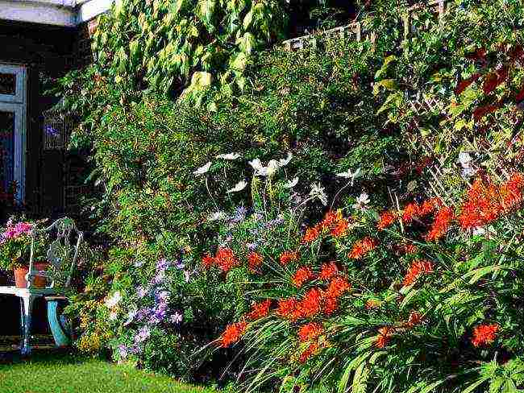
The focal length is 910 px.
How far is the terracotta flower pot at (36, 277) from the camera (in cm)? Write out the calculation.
Edge pixels: (13, 276), (47, 276)
Physical span: about 26.2 cm
Apparent span = 47 - 13 = 34 px
Depth = focal length * physical span / apparent span = 910 * 26.2 / 34 = 701.2 cm
